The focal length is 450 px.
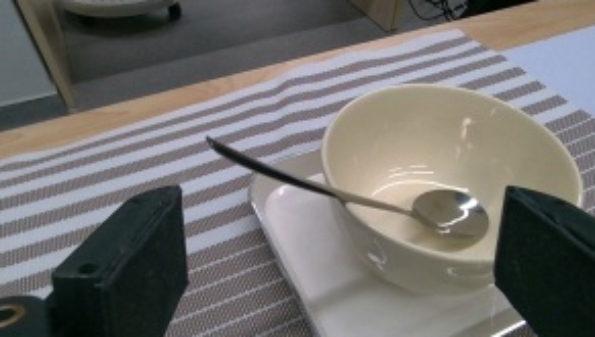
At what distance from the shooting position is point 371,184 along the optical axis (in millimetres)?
256

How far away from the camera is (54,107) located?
4.304 feet

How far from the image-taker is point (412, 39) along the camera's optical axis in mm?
429

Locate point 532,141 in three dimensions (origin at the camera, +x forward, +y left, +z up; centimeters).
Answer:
(23.1, -12.2, 1.4)

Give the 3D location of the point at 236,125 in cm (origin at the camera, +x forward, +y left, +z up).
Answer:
(33.6, 4.6, 3.2)

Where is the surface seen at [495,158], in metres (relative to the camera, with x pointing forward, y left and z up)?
(0.249, -0.111, 0.006)

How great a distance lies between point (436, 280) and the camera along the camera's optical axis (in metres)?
0.194

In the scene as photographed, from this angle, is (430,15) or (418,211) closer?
(418,211)

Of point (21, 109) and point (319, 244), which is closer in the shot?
point (319, 244)

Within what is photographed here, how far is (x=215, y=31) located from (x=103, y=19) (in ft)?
1.512

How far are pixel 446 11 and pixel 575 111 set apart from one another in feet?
5.259

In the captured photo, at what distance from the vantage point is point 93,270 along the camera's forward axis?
0.068 meters

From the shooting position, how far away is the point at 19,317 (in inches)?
2.44

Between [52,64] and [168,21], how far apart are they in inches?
23.51

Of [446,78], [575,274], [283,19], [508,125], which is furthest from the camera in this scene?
[283,19]

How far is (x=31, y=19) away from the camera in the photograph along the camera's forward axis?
114.5cm

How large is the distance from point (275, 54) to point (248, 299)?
4.665 feet

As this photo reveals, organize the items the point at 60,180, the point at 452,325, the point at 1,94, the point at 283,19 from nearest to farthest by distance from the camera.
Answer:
the point at 452,325 < the point at 60,180 < the point at 1,94 < the point at 283,19

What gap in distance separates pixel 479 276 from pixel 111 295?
163 millimetres

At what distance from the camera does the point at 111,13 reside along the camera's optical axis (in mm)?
1621

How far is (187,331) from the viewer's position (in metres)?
0.219

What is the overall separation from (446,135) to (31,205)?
0.260 metres
